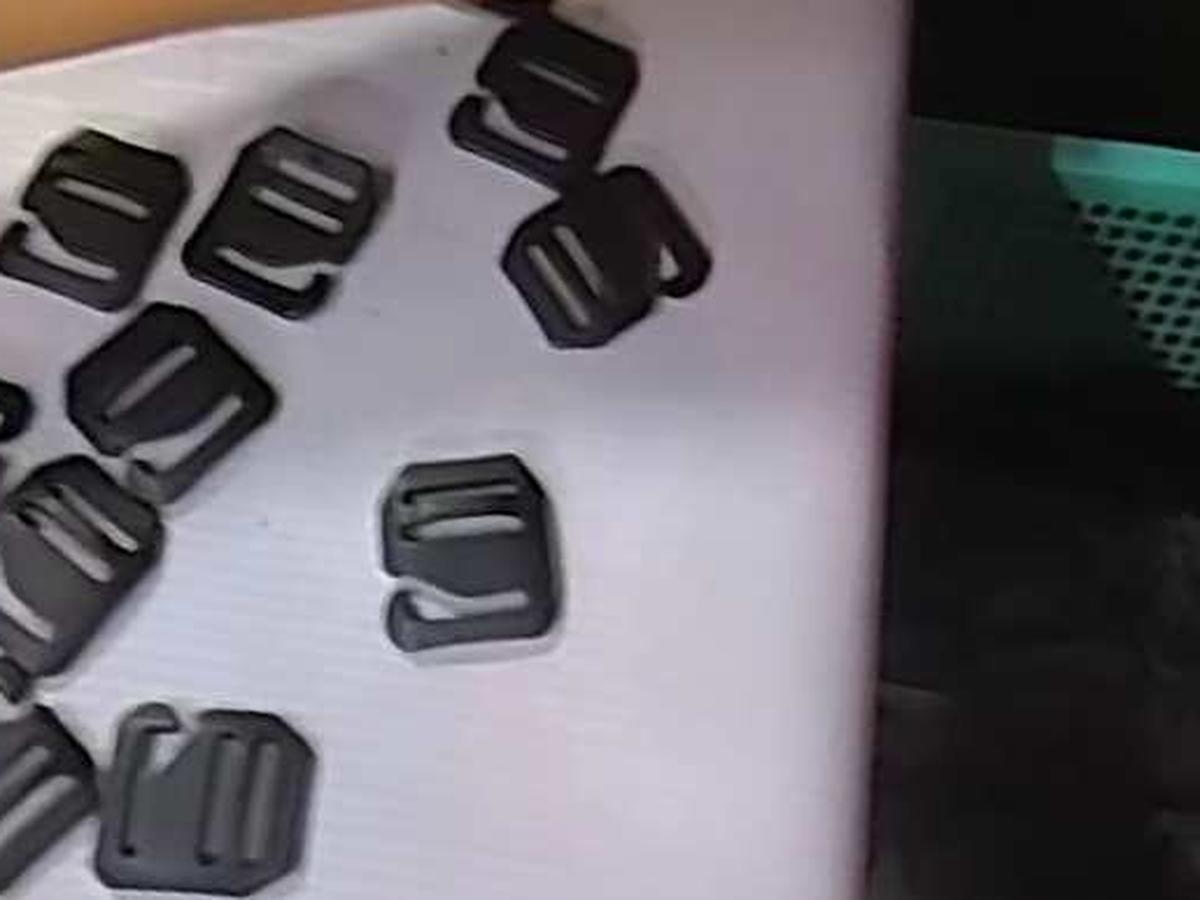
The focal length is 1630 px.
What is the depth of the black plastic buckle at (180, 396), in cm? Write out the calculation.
Edge pixels: (102, 453), (227, 342)
True size ~ 3.2 cm
Size in the image = sqrt((227 - 102)**2 + (453 - 342)**2) = 167 px
Distance = focal length * true size / size in the image = 1630 * 3.2 / 167 = 31.2 cm
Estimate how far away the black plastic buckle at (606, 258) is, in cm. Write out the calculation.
Edge pixels: (528, 308), (680, 210)
True size ~ 3.5 cm
Size in the image = sqrt((680 - 528)**2 + (308 - 210)**2) = 181 px
Distance = focal length * true size / size in the image = 1630 * 3.5 / 181 = 31.5 cm
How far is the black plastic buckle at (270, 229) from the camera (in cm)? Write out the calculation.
Edge pixels: (331, 147), (241, 299)
True size ~ 3.4 cm
Size in the image = sqrt((331 - 241)**2 + (299 - 147)**2) = 177 px
Distance = focal length * true size / size in the image = 1630 * 3.4 / 177 = 31.3 cm
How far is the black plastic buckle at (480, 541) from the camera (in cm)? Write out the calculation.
Edge pixels: (469, 458), (469, 645)
True size ~ 3.4 cm
Size in the image = 645 - 458 = 187 px
Distance = focal length * true size / size in the image = 1630 * 3.4 / 187 = 29.6 cm
